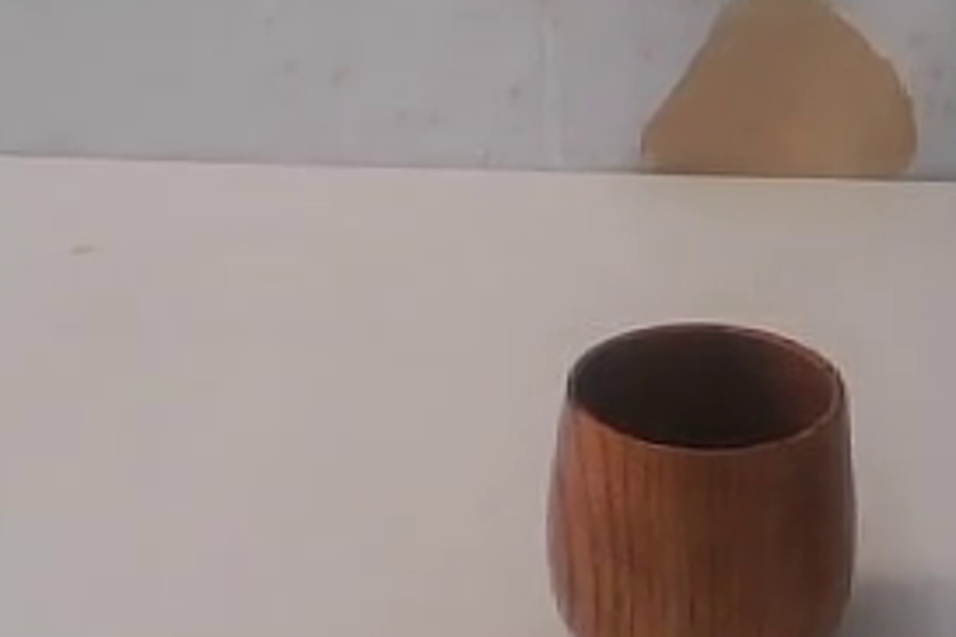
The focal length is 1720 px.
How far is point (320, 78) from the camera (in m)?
0.709
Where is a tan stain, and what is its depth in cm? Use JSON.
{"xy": [789, 89], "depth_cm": 68.3}
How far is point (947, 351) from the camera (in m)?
0.582
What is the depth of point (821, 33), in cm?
67.0
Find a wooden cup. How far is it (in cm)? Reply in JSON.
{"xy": [702, 474], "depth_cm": 39.1}
